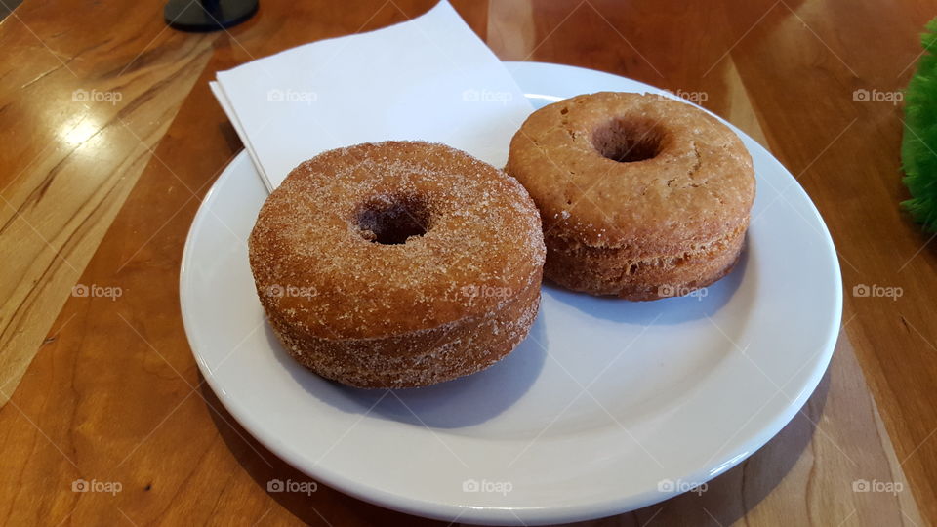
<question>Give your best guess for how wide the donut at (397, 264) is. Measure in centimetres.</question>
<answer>8.6 cm</answer>
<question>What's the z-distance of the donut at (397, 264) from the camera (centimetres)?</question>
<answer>25.1 cm</answer>
